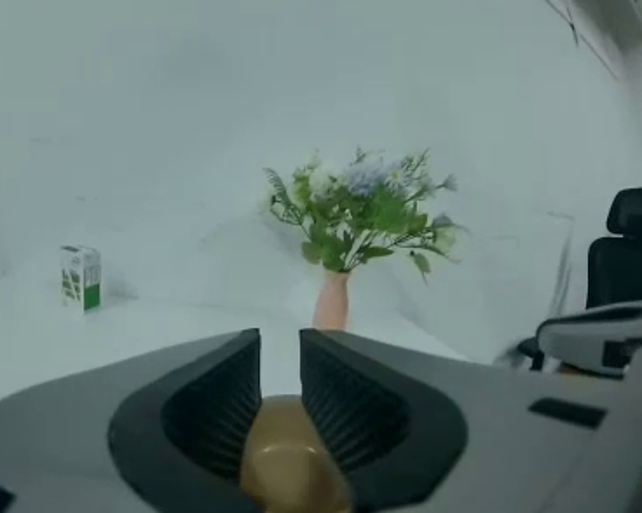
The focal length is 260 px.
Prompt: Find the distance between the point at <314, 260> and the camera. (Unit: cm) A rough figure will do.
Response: Estimated at 42 centimetres.

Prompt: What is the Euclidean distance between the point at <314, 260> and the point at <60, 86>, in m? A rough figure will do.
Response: Roughly 0.65 metres in a straight line.

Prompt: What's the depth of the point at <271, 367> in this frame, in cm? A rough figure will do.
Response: That's 37 centimetres.

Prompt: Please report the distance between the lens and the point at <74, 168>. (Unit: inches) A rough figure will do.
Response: Close to 15 inches.

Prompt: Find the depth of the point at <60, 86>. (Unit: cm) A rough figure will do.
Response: The point at <60, 86> sits about 31 centimetres away.

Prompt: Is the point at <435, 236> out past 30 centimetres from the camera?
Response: Yep.

